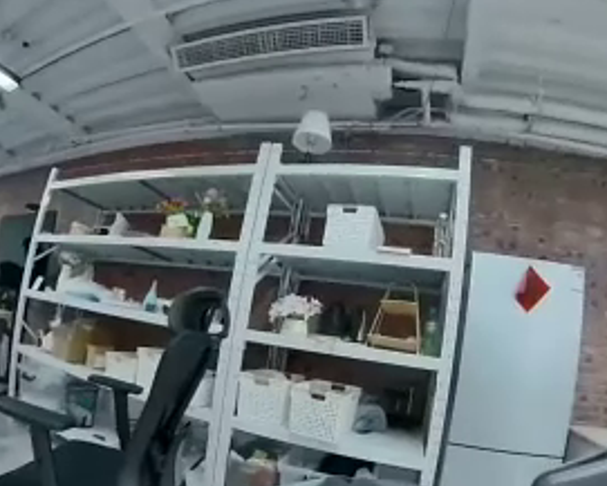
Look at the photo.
How far does the camera sit from the surface at (547,160)? Use a full sentence.
Answer:
In this image, the depth of the surface at (547,160) is roughly 2.00 m.
Estimate the distance between the camera and the surface at (104,426). Use a full sentence.
Answer:
Looking through the camera, the surface at (104,426) is about 1.98 m away.
Distance to the surface at (572,198) exceeds distance to the surface at (274,379) by how much? Use a full sentence.
Answer:
In this image, the surface at (572,198) is behind the surface at (274,379) by roughly 0.41 m.
The surface at (305,81) or the surface at (225,381): which one is nearer the camera? Use a full sentence.
Answer:
Comparing the surface at (305,81) with the surface at (225,381), the nearer to the camera is the surface at (225,381).
